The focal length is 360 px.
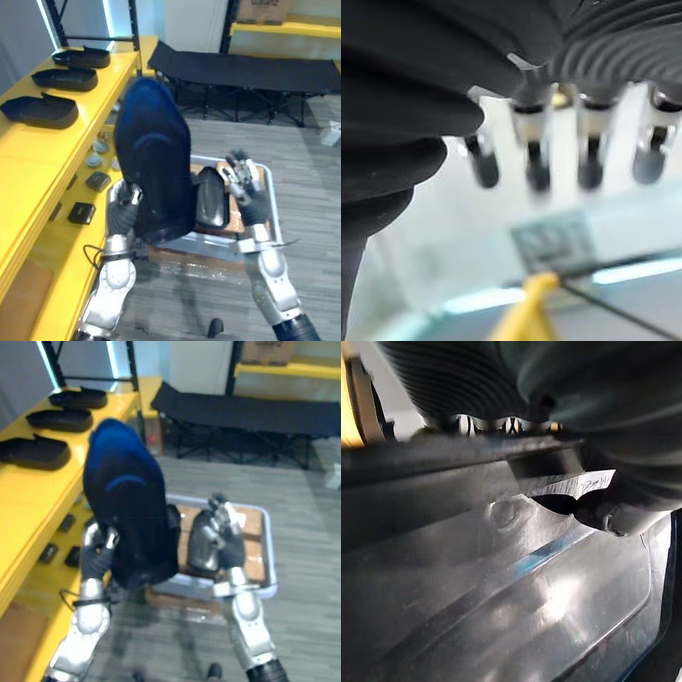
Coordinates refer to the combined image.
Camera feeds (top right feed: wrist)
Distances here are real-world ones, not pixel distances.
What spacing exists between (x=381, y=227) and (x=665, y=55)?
2.94 inches

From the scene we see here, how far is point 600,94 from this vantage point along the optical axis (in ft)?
0.409

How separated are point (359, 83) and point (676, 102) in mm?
103

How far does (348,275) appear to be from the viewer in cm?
7.4

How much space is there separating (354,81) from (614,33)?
0.055m

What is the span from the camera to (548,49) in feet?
0.227

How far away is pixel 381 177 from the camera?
62 mm

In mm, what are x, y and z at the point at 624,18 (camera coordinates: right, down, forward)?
(23, -30, 77)

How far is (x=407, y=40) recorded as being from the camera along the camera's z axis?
52mm

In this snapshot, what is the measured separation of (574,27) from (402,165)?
1.76 inches

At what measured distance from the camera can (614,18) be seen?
0.077 metres

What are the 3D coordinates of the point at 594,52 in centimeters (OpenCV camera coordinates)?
(2.0, -2.7, 8.8)

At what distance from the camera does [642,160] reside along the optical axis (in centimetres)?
16.2

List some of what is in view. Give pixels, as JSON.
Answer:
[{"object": "white label", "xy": [557, 243]}]

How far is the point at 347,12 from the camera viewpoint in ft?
0.152
